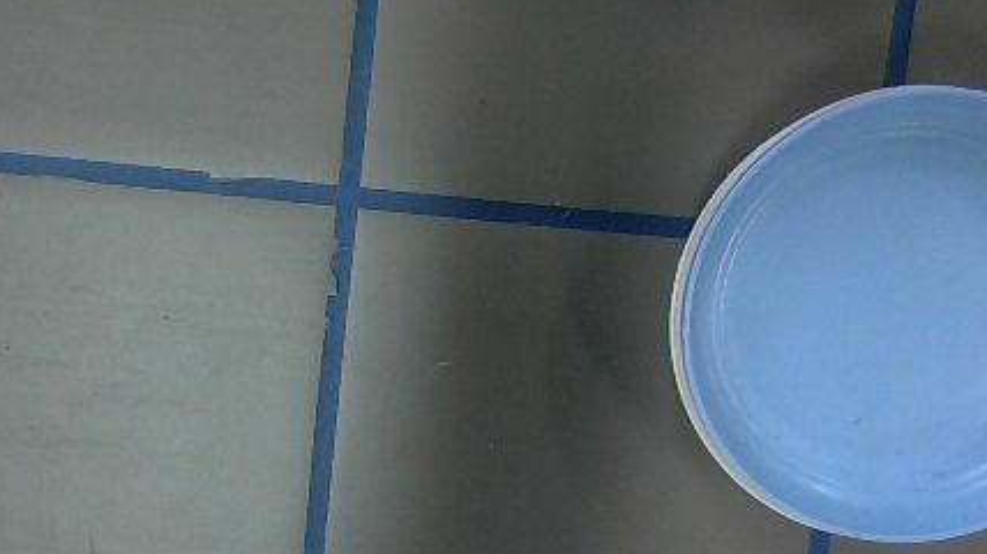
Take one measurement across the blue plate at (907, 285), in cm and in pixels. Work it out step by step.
Physical span ≈ 20.4 cm
Edges: (902, 88), (902, 541)
Span in pixels = 541 - 88 = 453 px
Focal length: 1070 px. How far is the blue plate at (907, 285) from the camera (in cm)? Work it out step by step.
Distance = focal length × physical span / span in pixels = 1070 × 20.4 / 453 = 48.2 cm
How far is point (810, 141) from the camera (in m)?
0.47
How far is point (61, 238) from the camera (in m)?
0.50
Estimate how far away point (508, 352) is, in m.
0.50
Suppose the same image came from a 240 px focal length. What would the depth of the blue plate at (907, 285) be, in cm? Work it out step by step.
Distance = focal length × physical span / span in pixels = 240 × 20.4 / 453 = 10.8 cm
